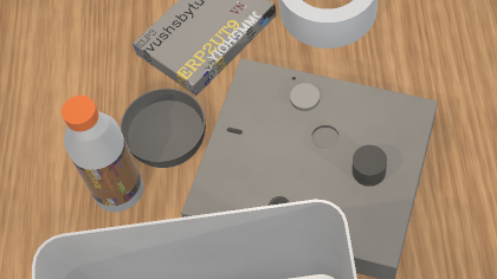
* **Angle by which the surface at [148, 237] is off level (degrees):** 90 deg
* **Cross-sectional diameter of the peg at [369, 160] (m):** 0.033 metres
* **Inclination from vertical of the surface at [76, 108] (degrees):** 90 deg
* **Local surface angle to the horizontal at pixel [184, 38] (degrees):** 0 deg
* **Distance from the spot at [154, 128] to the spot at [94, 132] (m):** 0.156 metres
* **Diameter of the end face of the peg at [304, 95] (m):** 0.031 metres
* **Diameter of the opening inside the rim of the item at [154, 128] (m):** 0.087 metres
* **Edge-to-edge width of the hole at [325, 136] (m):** 0.028 metres
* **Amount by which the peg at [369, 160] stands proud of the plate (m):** 0.024 metres
